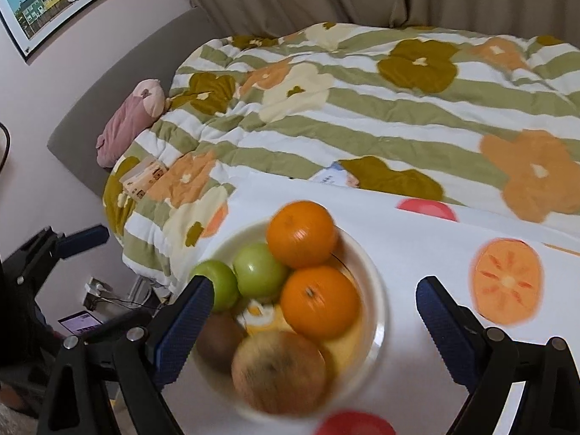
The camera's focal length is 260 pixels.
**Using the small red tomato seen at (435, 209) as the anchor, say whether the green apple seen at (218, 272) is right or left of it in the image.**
Left.

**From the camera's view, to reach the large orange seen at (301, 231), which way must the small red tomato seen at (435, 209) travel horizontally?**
Left.

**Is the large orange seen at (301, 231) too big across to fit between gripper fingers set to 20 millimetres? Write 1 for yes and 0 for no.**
1

